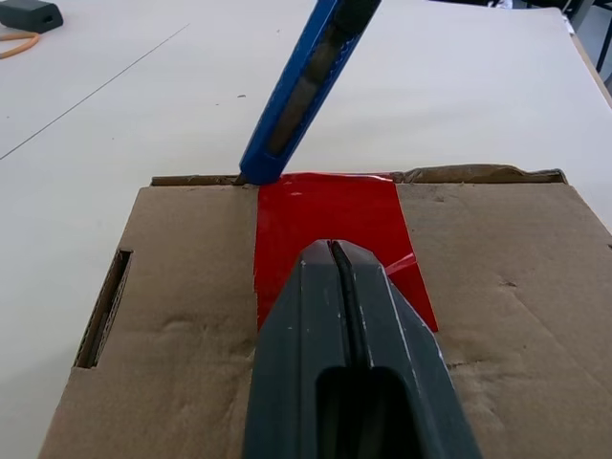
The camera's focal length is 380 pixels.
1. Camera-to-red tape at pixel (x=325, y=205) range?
about 0.120 m
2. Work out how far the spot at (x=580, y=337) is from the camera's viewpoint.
about 0.093 m
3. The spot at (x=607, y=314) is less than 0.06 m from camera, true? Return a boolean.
false
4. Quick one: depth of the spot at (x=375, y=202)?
about 0.121 m
